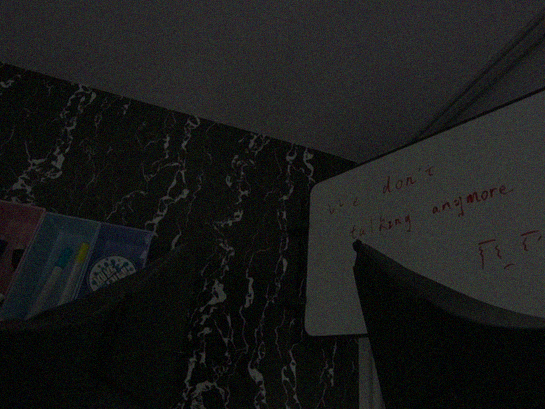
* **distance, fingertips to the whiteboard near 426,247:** 373 mm
